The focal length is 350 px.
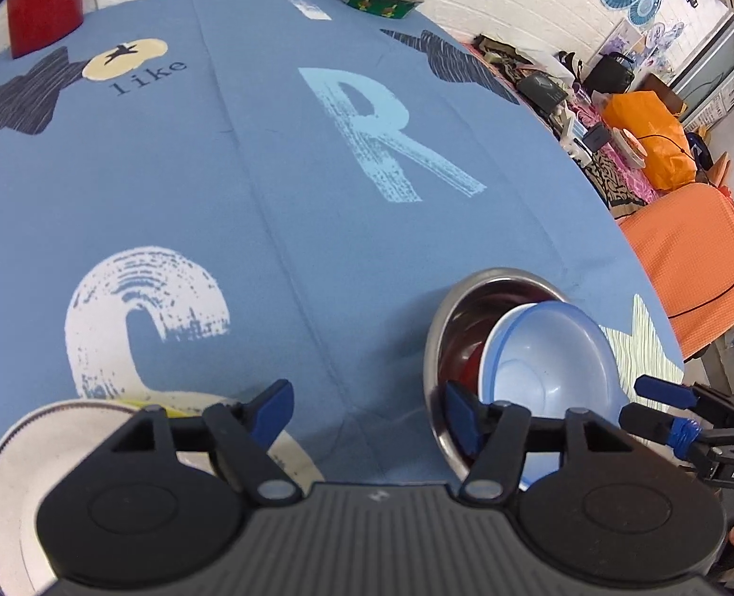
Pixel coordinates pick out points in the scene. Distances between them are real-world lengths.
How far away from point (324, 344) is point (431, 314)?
73 mm

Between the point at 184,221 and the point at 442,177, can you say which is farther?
the point at 442,177

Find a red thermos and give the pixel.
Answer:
(40, 14)

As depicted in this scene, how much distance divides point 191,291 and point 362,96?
25.6 cm

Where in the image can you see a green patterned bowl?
[381,3]

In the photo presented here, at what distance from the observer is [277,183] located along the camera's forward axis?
23.2cm

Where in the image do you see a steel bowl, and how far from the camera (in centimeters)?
(466,298), 17.0 centimeters

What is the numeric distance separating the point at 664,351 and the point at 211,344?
463 millimetres

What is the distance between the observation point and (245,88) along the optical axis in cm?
27.1

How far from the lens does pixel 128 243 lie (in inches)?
7.05

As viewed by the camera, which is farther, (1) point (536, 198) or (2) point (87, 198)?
(1) point (536, 198)

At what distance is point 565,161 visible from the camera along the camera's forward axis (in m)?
0.407

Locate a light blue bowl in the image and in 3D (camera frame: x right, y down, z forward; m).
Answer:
(546, 365), at (0.096, 0.036, 0.170)

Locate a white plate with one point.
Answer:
(34, 450)

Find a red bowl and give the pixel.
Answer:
(468, 365)

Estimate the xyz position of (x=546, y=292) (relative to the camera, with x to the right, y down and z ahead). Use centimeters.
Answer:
(10.5, -0.4, 18.9)

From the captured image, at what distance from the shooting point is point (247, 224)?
0.211 m

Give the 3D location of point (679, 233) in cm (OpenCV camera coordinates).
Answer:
(73.7, -15.7, 58.4)

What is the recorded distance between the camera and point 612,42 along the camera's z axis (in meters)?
0.822

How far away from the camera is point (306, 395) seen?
0.178m

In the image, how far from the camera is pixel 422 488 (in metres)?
0.061

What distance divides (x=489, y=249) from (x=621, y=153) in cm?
88.2
